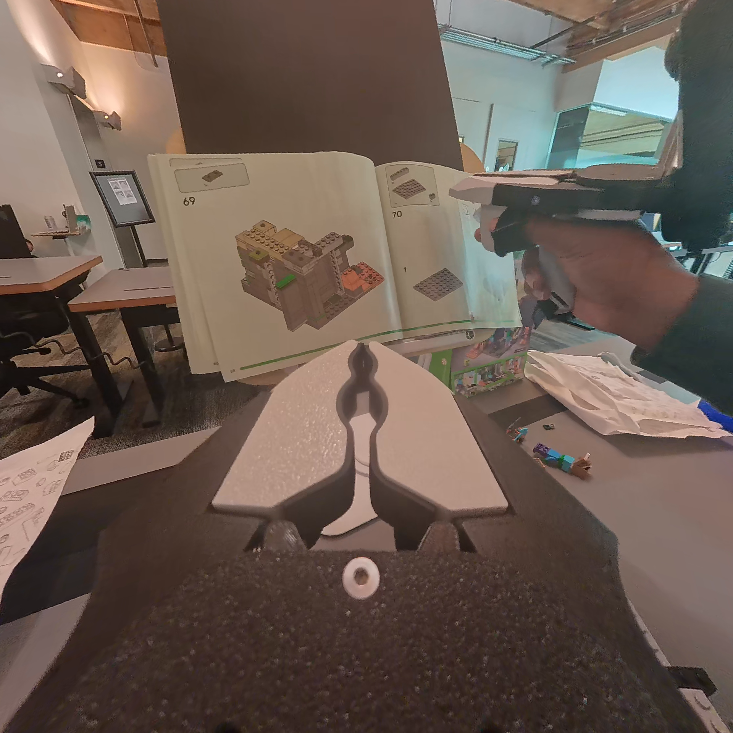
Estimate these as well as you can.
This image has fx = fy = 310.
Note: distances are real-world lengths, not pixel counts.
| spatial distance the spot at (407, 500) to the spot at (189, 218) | 0.28m |
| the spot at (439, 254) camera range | 0.32m |
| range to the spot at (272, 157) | 0.26m |
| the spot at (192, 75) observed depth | 0.25m |
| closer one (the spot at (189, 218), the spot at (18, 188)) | The spot at (189, 218) |
